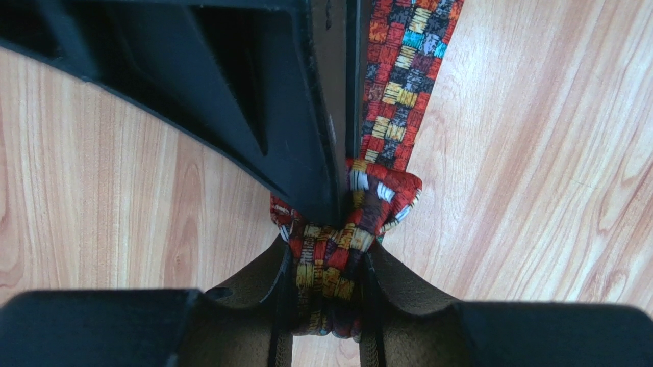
[request] How far is the loose length from me, looking through this camera in centimeters? It may not be in the frame, in which case answer "NOT_FOUND".
[reply] About 11.6 cm
